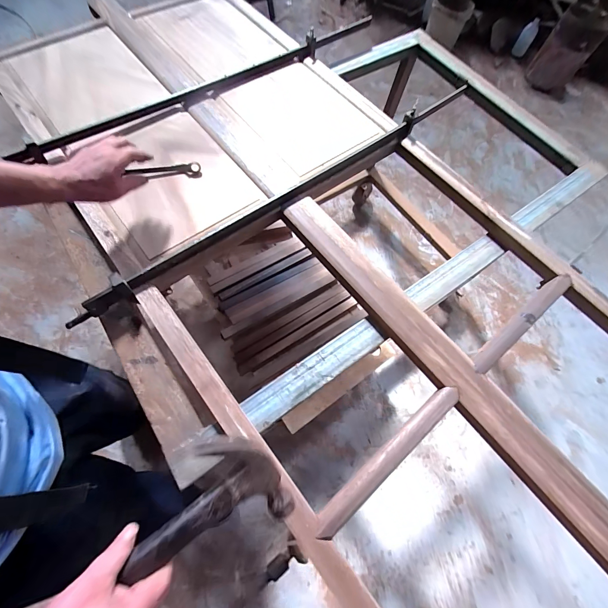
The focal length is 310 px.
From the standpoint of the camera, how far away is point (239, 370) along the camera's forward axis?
1.009 metres

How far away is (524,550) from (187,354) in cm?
132.5

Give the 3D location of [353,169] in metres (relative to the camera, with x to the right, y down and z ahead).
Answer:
(0.111, -0.304, 0.691)

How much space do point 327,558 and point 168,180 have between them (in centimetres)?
69.3

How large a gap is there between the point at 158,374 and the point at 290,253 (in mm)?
751

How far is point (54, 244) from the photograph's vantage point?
1314mm

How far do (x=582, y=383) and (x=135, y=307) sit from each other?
1.648 meters

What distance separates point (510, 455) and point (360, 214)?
1.349 metres

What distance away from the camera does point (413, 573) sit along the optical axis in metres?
1.018

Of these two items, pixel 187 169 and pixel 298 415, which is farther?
pixel 298 415

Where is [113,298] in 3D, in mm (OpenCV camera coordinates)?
(-320, -9, 519)

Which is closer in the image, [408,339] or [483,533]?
[408,339]

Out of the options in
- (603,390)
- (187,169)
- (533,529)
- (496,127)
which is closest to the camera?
(187,169)

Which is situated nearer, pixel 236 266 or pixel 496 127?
pixel 236 266

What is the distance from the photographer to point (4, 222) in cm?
130.4

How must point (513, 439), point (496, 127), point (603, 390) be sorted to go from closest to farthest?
point (513, 439), point (603, 390), point (496, 127)

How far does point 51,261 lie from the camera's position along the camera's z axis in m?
1.301

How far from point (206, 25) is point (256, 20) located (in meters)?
0.151

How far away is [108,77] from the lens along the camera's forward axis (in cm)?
72.5

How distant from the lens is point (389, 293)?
0.579 meters

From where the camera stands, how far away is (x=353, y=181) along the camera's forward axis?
135.4 centimetres

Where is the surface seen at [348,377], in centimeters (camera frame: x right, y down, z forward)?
(14.9, 24.7, 105.4)

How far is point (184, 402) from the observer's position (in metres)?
0.508
